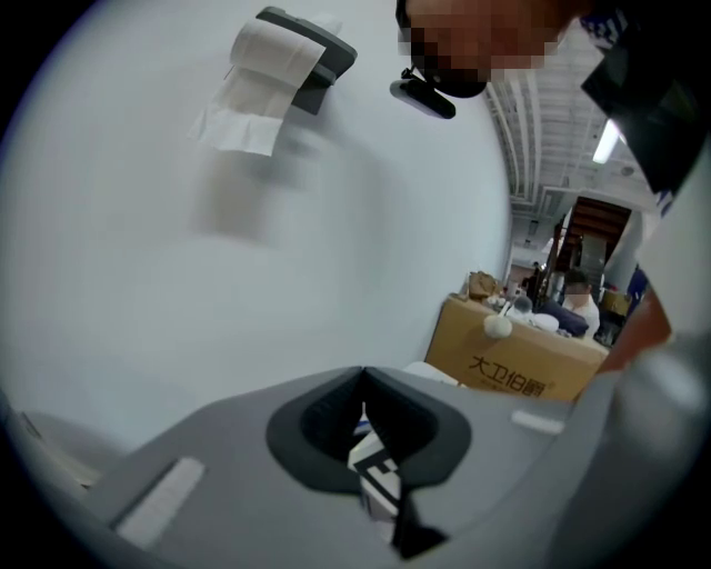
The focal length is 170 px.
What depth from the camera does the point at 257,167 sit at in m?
0.20

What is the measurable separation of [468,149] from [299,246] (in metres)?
1.05

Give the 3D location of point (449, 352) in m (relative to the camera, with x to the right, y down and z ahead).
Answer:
(0.464, 0.345, 0.736)

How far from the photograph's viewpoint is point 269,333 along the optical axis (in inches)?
10.91

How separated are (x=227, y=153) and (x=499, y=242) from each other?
2.71m

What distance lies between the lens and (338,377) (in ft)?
0.30

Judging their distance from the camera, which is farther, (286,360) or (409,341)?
(409,341)

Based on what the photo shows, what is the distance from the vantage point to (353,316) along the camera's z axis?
1.331 feet

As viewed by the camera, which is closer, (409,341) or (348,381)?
(348,381)

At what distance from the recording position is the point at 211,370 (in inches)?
8.47

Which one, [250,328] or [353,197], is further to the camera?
[353,197]

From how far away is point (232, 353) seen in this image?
238mm

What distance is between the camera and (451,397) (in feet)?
0.20

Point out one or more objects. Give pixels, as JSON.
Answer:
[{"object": "cardboard box", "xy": [517, 361]}, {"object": "paper-roll holder", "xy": [337, 51]}]

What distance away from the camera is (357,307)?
15.98 inches

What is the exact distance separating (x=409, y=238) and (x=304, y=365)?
17.34 inches

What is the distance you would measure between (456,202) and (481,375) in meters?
0.80

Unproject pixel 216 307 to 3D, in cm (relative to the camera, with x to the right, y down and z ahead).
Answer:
(-21.4, 3.6, 21.0)
